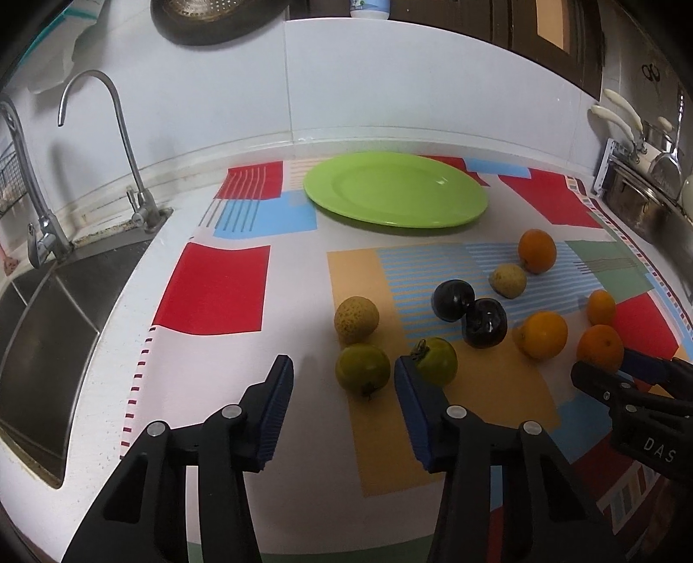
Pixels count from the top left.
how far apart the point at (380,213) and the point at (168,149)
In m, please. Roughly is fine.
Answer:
0.37 m.
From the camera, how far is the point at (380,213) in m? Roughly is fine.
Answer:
0.25 m.
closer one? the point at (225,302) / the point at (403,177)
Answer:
The point at (225,302).
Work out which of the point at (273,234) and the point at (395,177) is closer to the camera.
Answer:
The point at (273,234).
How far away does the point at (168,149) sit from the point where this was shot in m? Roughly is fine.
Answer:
0.32 m.
